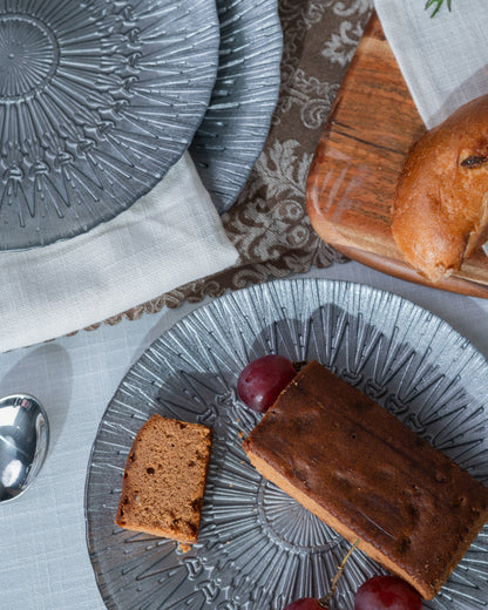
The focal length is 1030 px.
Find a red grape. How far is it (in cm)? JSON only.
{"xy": [264, 381], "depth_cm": 46.1}
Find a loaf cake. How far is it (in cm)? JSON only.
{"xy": [165, 480], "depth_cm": 46.6}
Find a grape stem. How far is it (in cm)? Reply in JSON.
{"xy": [337, 577], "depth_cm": 44.9}
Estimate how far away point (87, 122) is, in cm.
45.7
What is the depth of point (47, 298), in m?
0.48
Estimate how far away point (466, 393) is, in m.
0.47
